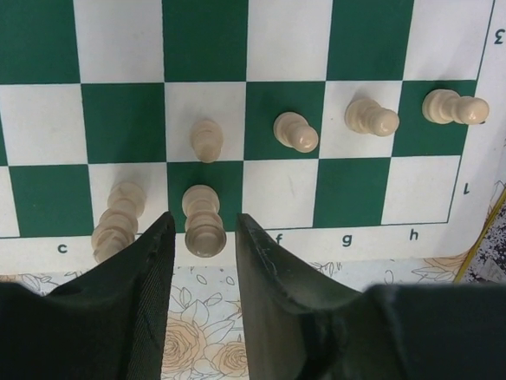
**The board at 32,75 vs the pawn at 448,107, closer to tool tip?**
board

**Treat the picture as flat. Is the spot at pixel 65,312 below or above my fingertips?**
below

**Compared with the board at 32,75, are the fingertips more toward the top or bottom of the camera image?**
bottom

